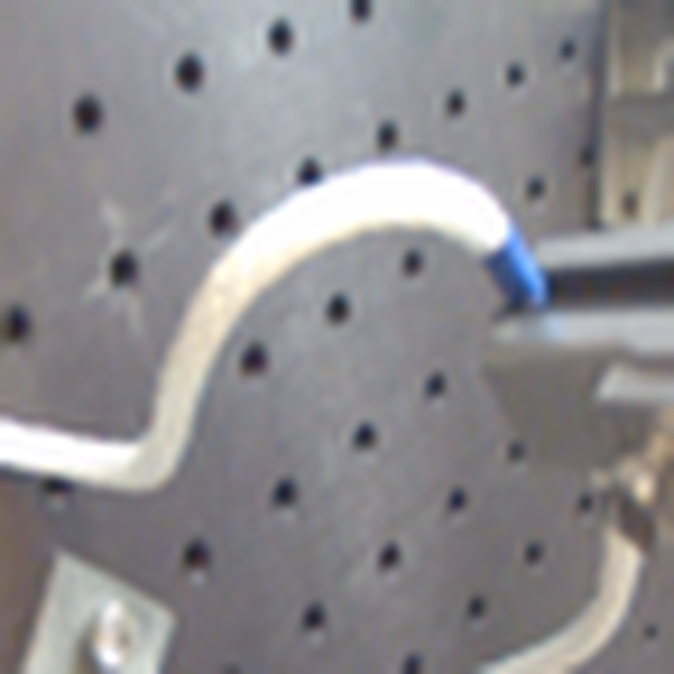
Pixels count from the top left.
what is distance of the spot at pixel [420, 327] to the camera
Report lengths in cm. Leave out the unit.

24.3

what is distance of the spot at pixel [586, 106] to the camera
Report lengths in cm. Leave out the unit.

28.2

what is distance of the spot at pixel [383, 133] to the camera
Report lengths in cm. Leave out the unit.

24.3

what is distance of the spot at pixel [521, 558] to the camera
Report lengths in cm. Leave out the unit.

26.9

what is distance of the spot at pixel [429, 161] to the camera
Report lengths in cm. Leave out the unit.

24.4

